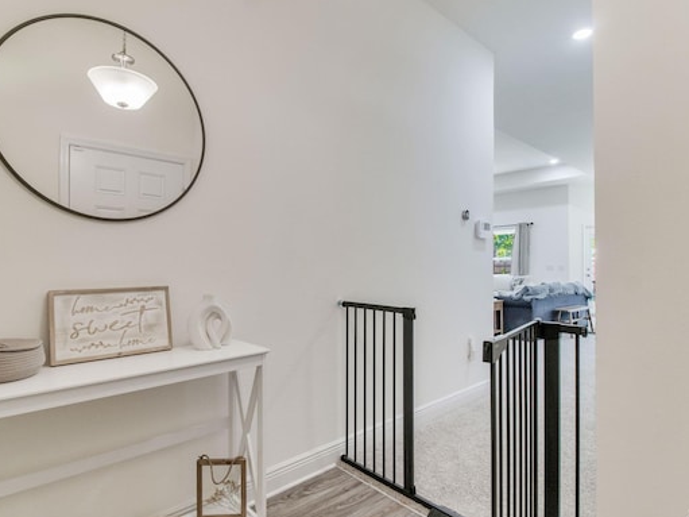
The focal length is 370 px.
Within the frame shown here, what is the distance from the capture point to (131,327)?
1398 mm

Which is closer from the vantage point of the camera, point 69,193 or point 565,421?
point 69,193

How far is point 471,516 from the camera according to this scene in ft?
5.57

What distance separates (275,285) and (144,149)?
87cm

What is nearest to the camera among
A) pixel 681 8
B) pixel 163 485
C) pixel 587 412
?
pixel 681 8

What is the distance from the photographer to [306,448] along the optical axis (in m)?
2.01

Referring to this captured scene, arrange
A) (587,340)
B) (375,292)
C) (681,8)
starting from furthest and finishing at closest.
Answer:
(587,340), (375,292), (681,8)

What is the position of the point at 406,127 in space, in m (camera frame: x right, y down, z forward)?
(0.44, -0.94, 2.69)

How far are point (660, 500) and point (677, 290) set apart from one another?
53cm

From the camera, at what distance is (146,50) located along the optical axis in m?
1.51

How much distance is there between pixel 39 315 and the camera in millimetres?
1258

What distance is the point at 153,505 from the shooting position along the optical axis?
4.82 feet

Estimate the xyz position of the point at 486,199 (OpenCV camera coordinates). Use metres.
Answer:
(1.26, -0.53, 3.35)

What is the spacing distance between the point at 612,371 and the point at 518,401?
0.38 metres

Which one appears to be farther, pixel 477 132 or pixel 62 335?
pixel 477 132

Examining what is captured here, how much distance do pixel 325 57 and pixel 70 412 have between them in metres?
2.17

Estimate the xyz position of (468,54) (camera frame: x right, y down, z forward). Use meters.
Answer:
(1.06, -1.75, 3.22)

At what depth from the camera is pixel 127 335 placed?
54.4 inches

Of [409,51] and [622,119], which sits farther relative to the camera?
[409,51]

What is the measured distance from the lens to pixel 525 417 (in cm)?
138

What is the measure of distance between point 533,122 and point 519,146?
4.59 feet

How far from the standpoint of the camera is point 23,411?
973 millimetres

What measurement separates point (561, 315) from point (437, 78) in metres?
5.21
